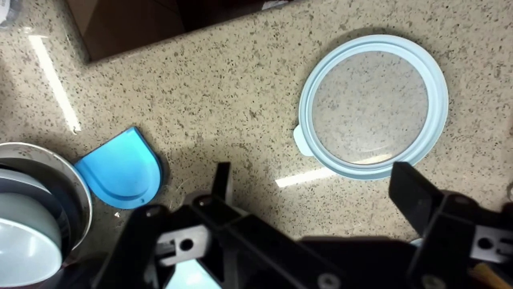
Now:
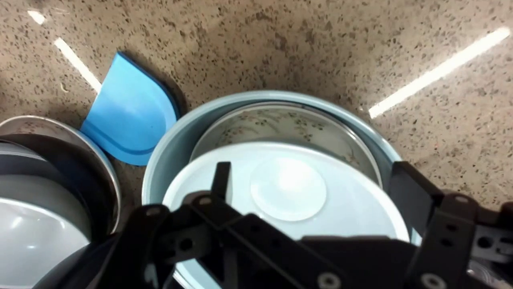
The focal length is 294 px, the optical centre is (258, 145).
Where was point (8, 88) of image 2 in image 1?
[19, 111]
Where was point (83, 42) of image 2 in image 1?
[107, 108]
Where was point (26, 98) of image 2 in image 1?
[33, 123]
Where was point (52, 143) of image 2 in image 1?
[51, 173]
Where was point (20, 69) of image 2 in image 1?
[40, 102]
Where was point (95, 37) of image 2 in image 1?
[118, 109]
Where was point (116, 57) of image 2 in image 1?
[129, 128]
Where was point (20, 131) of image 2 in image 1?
[21, 153]
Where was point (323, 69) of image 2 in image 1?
[268, 189]
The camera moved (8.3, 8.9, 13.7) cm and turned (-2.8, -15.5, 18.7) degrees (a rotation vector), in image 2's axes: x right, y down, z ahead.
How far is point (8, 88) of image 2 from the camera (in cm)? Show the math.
In image 1: (19, 111)
Lens distortion: small
Without the rotation = (19, 111) rotated by (2.8, 15.5, -18.7) degrees = (128, 158)
Parallax in x = 128 − 8 = 120 px
Pixels from centre = 128 − 258 = -130 px
Depth = (focal length × move right − pixels from centre × move ahead) / parallax = (294 × 8.3 − (-130) × 13.7) / 120 = (2440.2 − (-1781)) / 120 = 4221.2 / 120 = 35.2 cm
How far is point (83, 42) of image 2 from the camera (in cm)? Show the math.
In image 1: (107, 108)
Lens distortion: small
Without the rotation = (107, 108) rotated by (2.8, 15.5, -18.7) degrees = (190, 131)
Parallax in x = 190 − 83 = 107 px
Pixels from centre = 190 − 258 = -68 px
Depth = (focal length × move right − pixels from centre × move ahead) / parallax = (294 × 8.3 − (-68) × 13.7) / 107 = (2440.2 − (-931.6)) / 107 = 3371.8 / 107 = 31.5 cm
